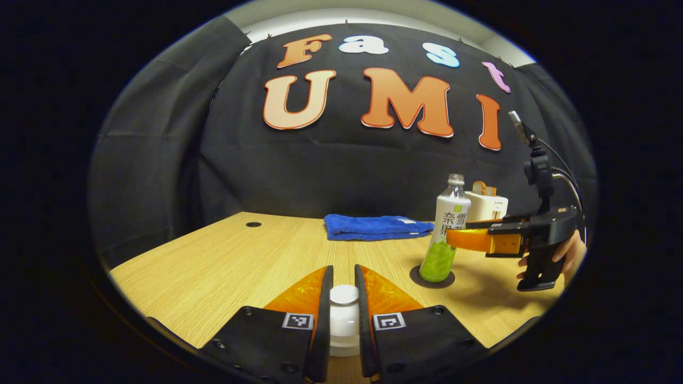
<question>Distance of the surface at (299, 277) from the lens?</question>
<answer>0.295 meters</answer>
<question>Could you estimate how far the surface at (461, 148) is from the camera?</question>
<answer>0.562 meters</answer>
<question>Locate a bottle with one point.</question>
<answer>(439, 257)</answer>
<question>Distance, the coaster @ (419, 280) to the surface at (427, 77)?</question>
<answer>0.863 meters</answer>
